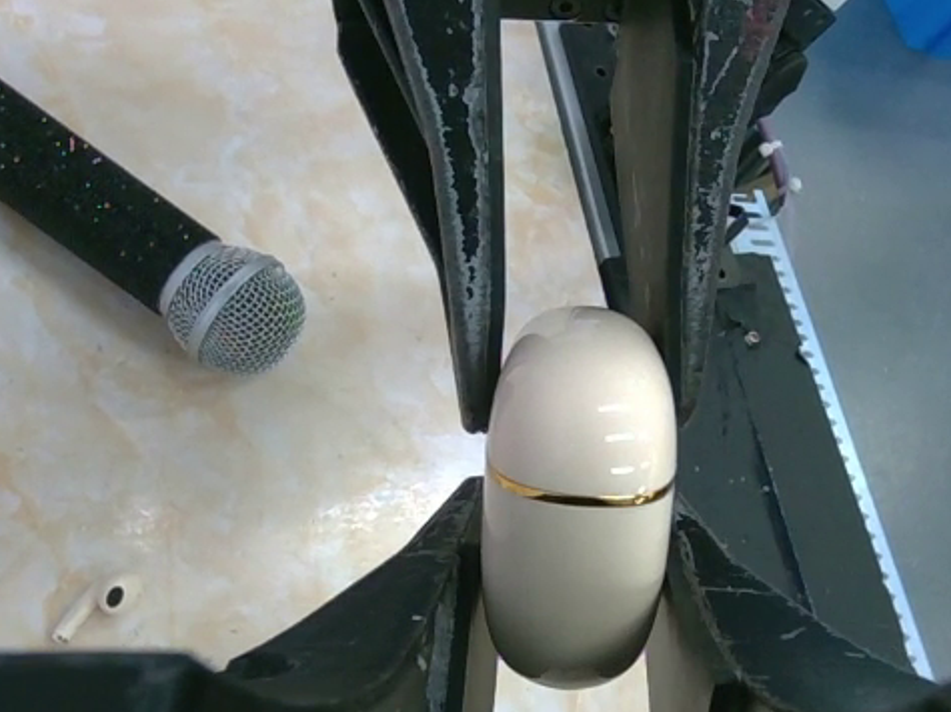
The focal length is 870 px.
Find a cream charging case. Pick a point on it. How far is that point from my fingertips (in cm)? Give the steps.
Where the fingertips would meet: pixel (568, 508), depth: about 14.9 cm
Cream charging case: pixel (579, 455), depth: about 9.5 cm
Forward = object depth - fingertip depth = 9.5 - 14.9 = -5.4 cm
Right of the fingertips: about 0.1 cm
Down from the fingertips: about -1.3 cm
Distance = sqrt(forward^2 + right^2 + down^2) = sqrt((-5.4)^2 + 0.1^2 + (-1.3)^2) = 5.6 cm
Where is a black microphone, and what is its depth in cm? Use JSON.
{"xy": [29, 145], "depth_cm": 32.8}
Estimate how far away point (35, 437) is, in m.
0.319
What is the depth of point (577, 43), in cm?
53.2
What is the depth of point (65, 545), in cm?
30.9
